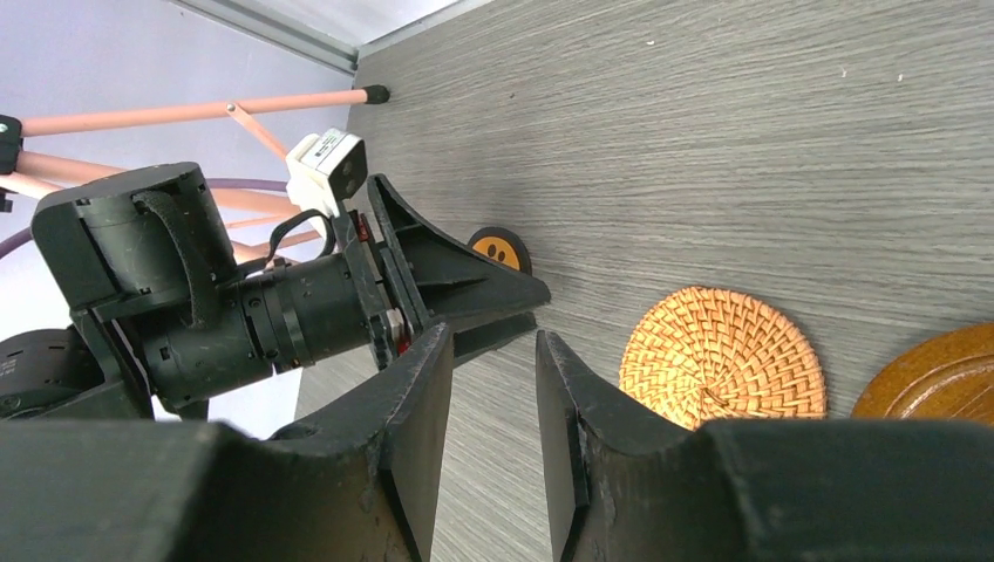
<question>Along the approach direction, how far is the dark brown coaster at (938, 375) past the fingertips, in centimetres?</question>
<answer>0.5cm ahead.</answer>
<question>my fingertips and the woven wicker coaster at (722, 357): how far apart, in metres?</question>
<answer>About 0.138m from the woven wicker coaster at (722, 357).</answer>
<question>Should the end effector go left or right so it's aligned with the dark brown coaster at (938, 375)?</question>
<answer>For the dark brown coaster at (938, 375), it's right.</answer>
